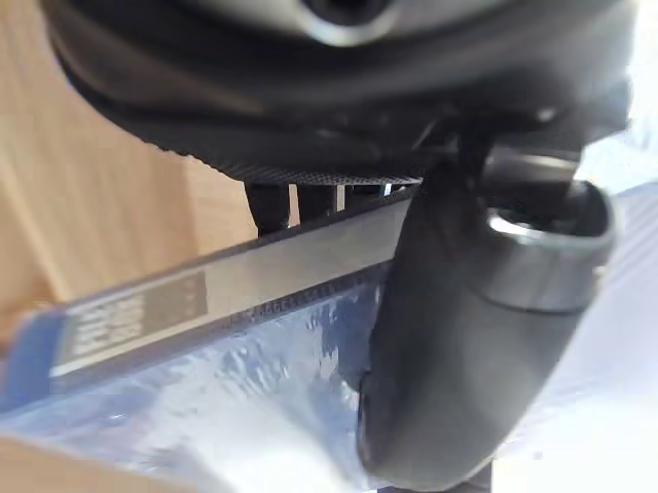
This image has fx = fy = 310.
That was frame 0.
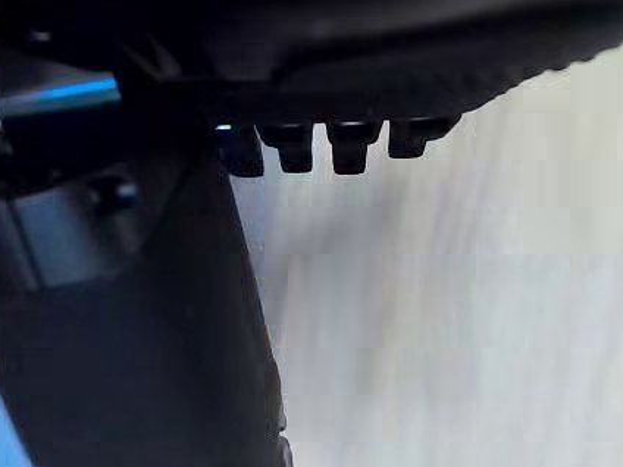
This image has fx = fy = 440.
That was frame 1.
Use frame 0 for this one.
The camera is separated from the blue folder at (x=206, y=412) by 0.09 m.
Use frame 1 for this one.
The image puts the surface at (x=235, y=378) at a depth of 0.07 m.
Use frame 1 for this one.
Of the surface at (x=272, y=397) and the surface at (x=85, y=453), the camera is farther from the surface at (x=272, y=397).
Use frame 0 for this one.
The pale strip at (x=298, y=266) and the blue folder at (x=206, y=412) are 0.05 m apart.
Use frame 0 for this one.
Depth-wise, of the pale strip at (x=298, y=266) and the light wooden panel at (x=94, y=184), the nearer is the pale strip.
